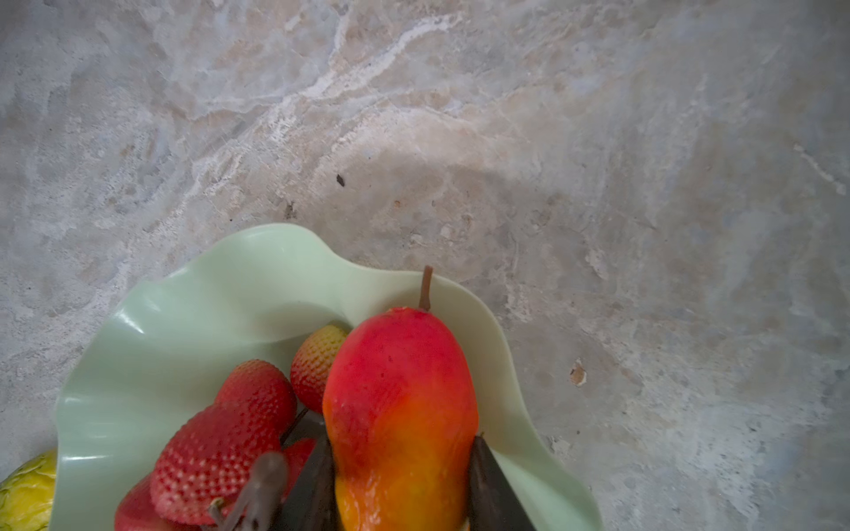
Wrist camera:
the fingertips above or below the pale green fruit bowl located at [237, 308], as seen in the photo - below
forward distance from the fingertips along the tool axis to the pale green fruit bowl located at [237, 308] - 2.3 inches
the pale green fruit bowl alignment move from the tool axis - left 3.1 inches; up 0.6 inches
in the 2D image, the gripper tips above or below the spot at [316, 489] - above
